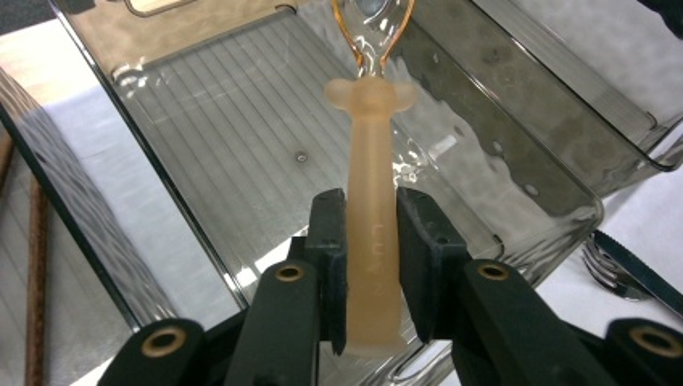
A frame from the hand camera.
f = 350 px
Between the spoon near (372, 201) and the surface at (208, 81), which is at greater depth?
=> The surface at (208, 81)
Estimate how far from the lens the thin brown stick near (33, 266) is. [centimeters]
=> 17.5cm
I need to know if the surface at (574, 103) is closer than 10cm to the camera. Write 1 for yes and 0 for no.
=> 0
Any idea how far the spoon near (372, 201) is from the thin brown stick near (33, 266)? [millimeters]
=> 190mm
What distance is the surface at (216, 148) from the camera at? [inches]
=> 8.8in
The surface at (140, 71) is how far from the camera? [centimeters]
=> 24.0cm
